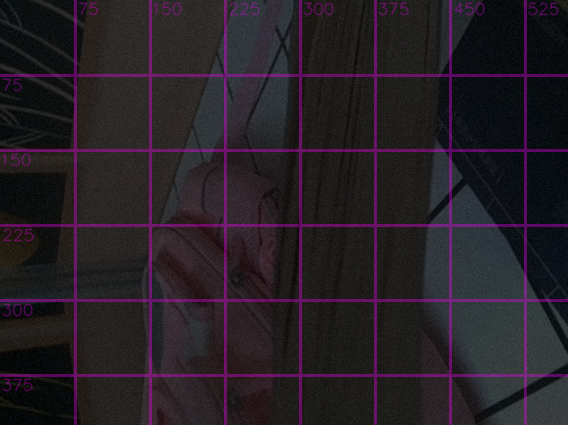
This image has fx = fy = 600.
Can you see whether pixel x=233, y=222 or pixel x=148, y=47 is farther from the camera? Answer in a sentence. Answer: Pixel x=148, y=47 is the more distant one.
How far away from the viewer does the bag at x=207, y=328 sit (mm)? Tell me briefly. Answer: Roughly 414 mm from the viewpoint.
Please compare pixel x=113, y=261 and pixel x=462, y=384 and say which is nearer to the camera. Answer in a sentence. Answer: It looks like pixel x=462, y=384 is nearer.
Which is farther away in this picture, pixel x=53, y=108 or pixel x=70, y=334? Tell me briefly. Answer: Farther: pixel x=70, y=334
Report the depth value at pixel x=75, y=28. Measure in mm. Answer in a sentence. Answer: I'd say 563 mm.
